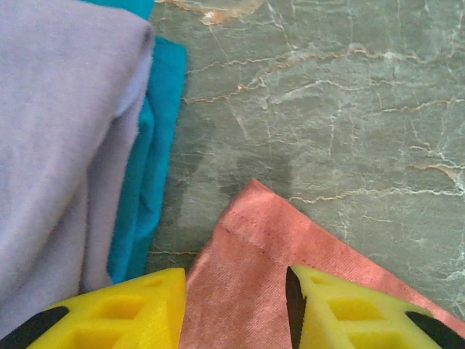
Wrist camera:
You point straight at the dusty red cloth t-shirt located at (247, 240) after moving 6 millimeters to the right and 1 millimeter up.
